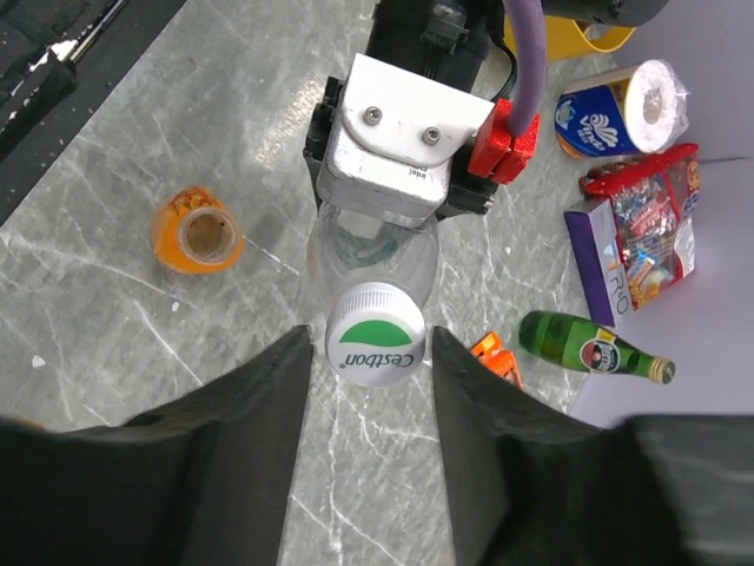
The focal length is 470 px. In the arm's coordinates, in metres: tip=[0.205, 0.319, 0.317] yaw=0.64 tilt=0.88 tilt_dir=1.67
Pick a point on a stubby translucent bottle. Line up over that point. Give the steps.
Stubby translucent bottle: at (372, 268)
Going straight down, the gripper lands at: (369, 337)
Gap right in the picture ≈ 0.019 m
Gap up in the picture ≈ 0.017 m
Picture right, in the arm's axes = (cos(yaw), sin(yaw)) = (cos(0.64), sin(0.64)) = (0.802, 0.597)
Picture up, in the arm's axes = (-sin(yaw), cos(yaw)) = (-0.597, 0.802)
Move = gap right · picture right + gap up · picture up = 0.019 · (0.802, 0.597) + 0.017 · (-0.597, 0.802) = (0.005, 0.025) m
Target = tip + move = (0.205, 0.319) + (0.005, 0.025) = (0.210, 0.344) m
Length of the move = √(0.005² + 0.025²) = 0.025 m
Lined up to begin with (within 0.02 m)? 0.025 ≥ 0.02, so no
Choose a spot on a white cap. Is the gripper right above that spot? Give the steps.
White cap: at (375, 336)
Going straight down, the gripper lands at: (369, 337)
Gap right in the picture ≈ -0.001 m
Gap up in the picture ≈ 0.002 m
Picture right, in the arm's axes = (cos(yaw), sin(yaw)) = (cos(0.64), sin(0.64)) = (0.802, 0.597)
Picture up, in the arm's axes = (-sin(yaw), cos(yaw)) = (-0.597, 0.802)
Move = gap right · picture right + gap up · picture up = -0.001 · (0.802, 0.597) + 0.002 · (-0.597, 0.802) = (-0.002, 0.001) m
Target = tip + move = (0.205, 0.319) + (-0.002, 0.001) = (0.203, 0.320) m
Length of the move = √((-0.002)² + 0.001²) = 0.002 m
Lined up (within 0.02 m)? 0.002 < 0.02, so yes
